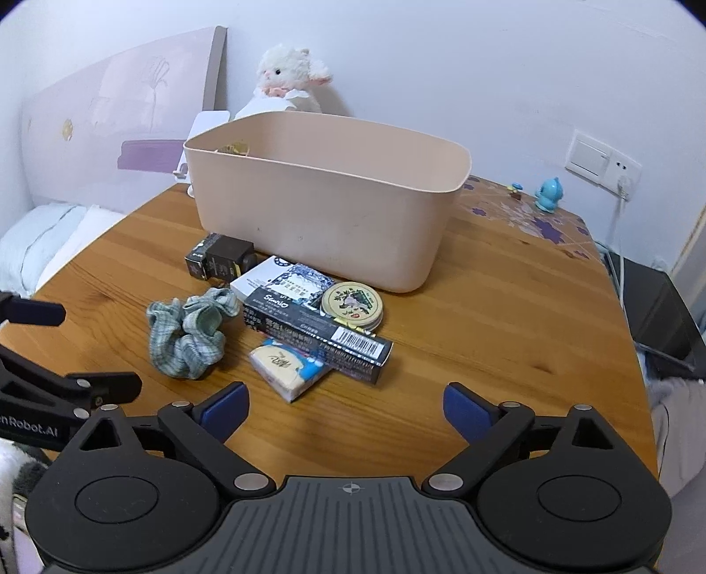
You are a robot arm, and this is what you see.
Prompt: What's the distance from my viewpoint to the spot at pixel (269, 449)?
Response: Roughly 21 centimetres from the viewpoint.

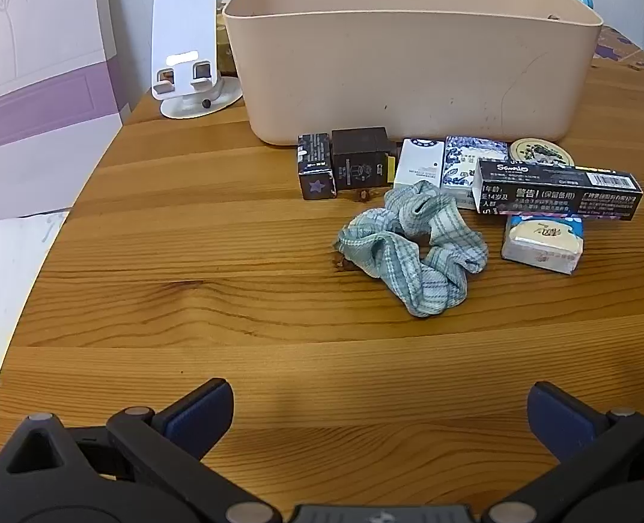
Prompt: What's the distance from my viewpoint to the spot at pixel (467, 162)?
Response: Roughly 30 centimetres from the viewpoint.

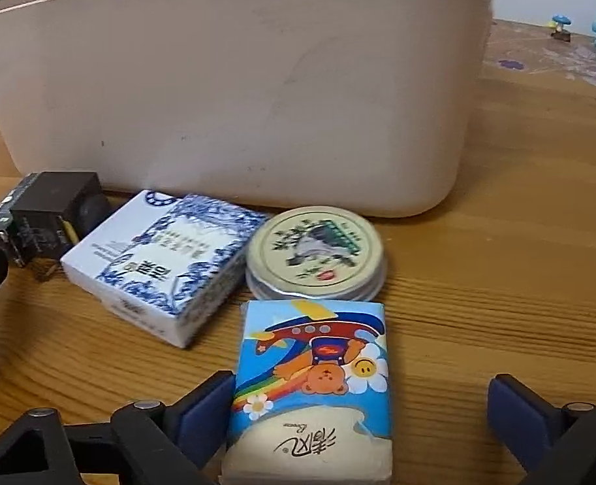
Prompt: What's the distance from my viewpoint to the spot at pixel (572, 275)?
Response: Roughly 19 centimetres from the viewpoint.

